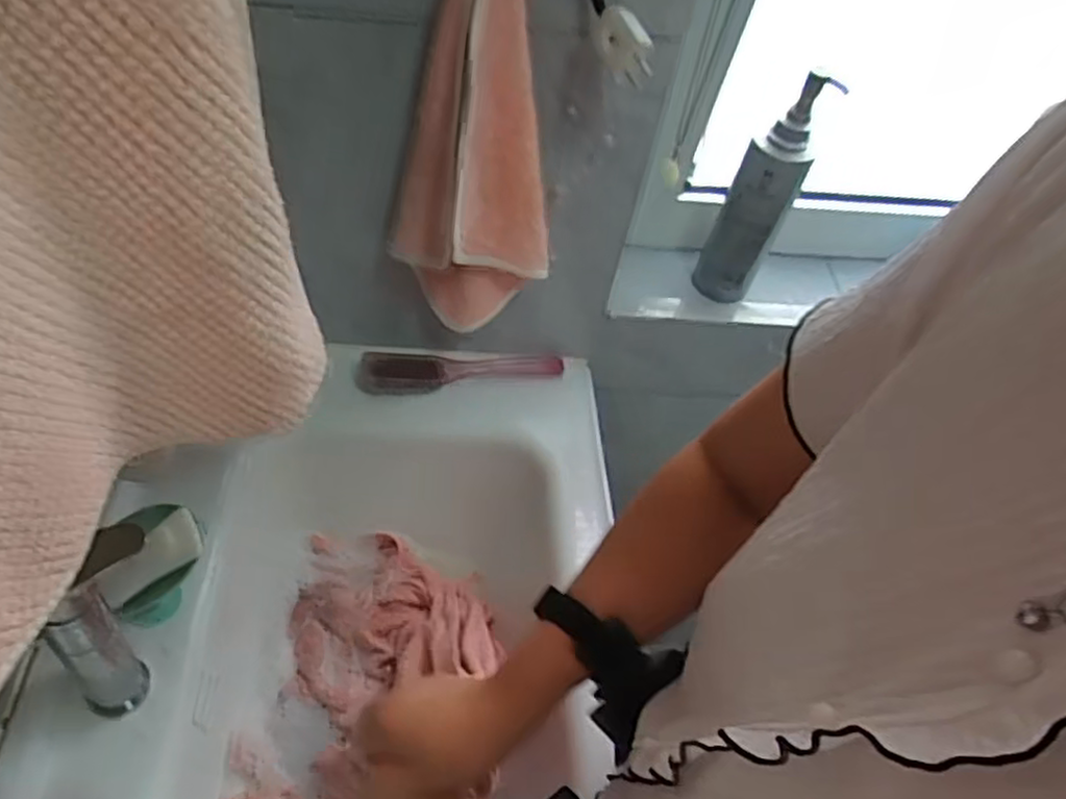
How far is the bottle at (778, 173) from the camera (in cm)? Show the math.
Edge pixels: (818, 73), (712, 301)
True size ≈ 25.8 cm
Apparent size = sqrt((818 - 712)^2 + (301 - 73)^2) = 251 px
Focal length ≈ 720 px
Depth = focal length * true size / apparent size = 720 * 25.8 / 251 = 74.0 cm
